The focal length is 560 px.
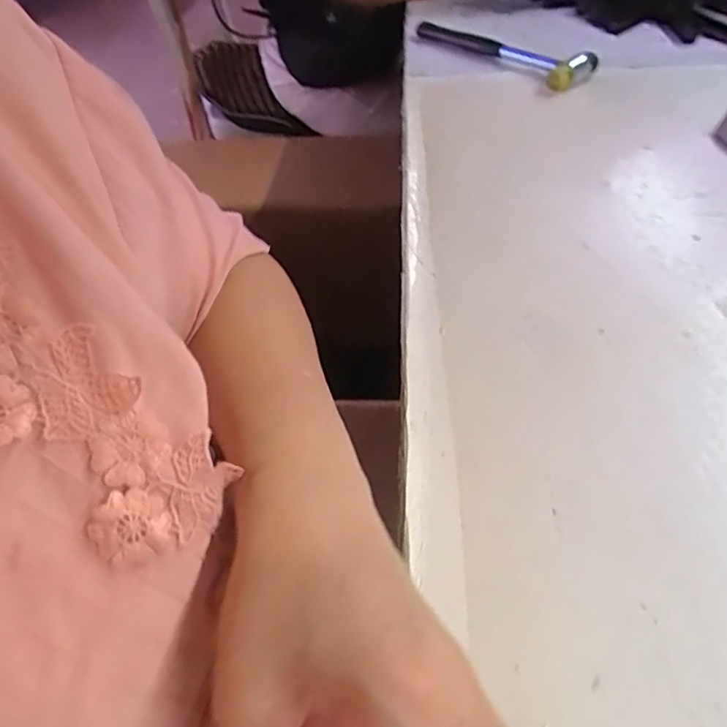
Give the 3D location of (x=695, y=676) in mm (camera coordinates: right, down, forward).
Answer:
(126, 119, 212)

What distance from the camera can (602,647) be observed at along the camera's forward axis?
8.69 inches

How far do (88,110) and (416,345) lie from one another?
0.682 feet

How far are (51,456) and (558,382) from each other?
252 mm

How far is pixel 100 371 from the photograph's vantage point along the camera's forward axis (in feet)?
0.587

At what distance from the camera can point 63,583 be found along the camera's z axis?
0.168 m

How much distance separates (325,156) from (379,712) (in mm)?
1064

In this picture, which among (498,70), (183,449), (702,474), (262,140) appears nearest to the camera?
(183,449)

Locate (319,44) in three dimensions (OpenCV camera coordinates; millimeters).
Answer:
(-79, -576, 1005)

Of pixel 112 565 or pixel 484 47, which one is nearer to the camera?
pixel 112 565

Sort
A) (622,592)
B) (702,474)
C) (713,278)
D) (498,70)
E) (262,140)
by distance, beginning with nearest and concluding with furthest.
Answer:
(622,592)
(702,474)
(713,278)
(498,70)
(262,140)

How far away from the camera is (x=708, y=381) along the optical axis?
0.310 meters

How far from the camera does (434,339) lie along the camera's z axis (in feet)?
1.138

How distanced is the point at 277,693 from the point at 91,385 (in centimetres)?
10.8

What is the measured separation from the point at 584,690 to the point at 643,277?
11.02 inches

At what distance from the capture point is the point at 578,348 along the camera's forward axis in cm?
33.6

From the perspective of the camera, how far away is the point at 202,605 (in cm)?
18.9

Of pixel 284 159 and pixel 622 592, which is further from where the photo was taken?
pixel 284 159

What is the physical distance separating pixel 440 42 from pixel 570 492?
61.6 centimetres

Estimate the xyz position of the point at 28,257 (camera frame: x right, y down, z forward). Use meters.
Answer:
(-0.099, -0.031, 0.165)

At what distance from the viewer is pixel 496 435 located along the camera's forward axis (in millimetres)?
288

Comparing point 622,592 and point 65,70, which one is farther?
point 622,592

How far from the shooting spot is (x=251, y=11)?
1.051m
